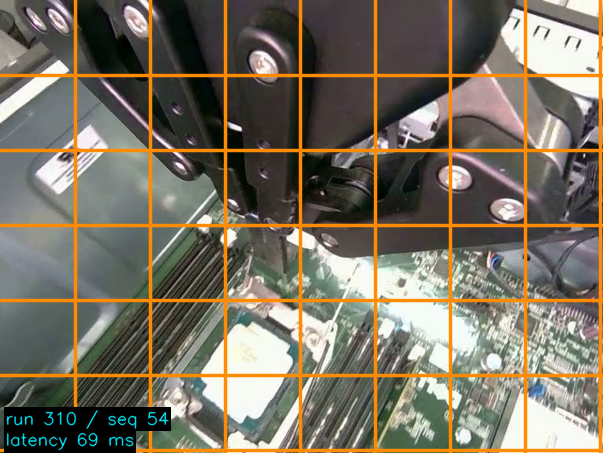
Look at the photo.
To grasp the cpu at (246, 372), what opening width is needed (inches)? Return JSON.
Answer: {"estimate_in": 1.7}
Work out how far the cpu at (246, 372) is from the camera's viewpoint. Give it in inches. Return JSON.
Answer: {"estimate_in": 8.5}
